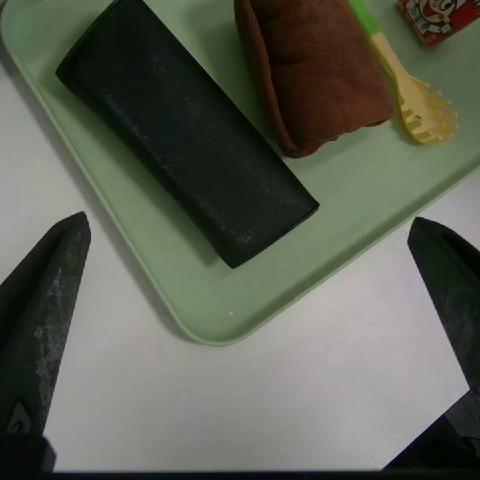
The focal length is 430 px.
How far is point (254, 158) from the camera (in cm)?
26.9
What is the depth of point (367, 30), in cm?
33.0
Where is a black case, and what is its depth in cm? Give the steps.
Pixel: (131, 72)
Edges: (89, 26), (280, 237)
Apparent size = √((280 - 89)² + (237 - 26)²) = 285 px
Real size ≈ 17.2 cm
Depth = focal length × real size / apparent size = 430 × 17.2 / 285 = 26.0 cm
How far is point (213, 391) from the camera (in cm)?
28.6
